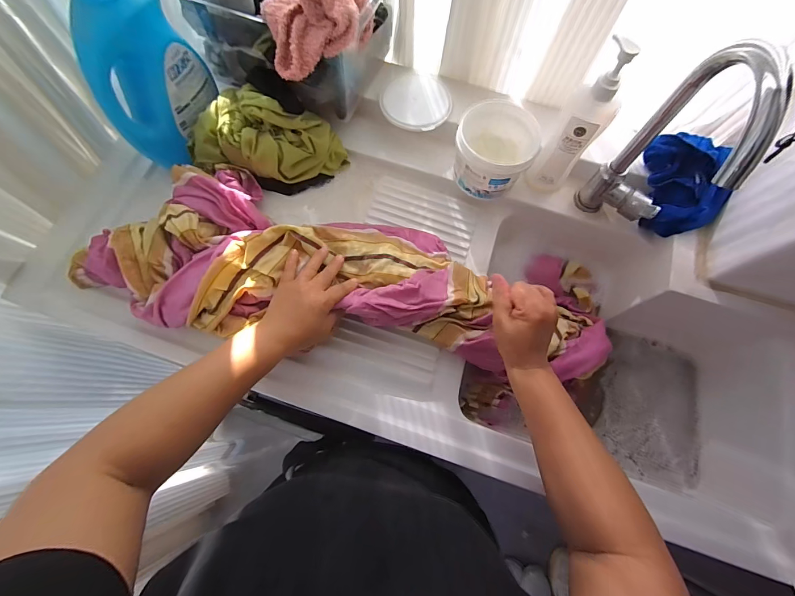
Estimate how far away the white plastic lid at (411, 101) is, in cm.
62.6
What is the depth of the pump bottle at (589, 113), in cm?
52.3
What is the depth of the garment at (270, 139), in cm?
58.4
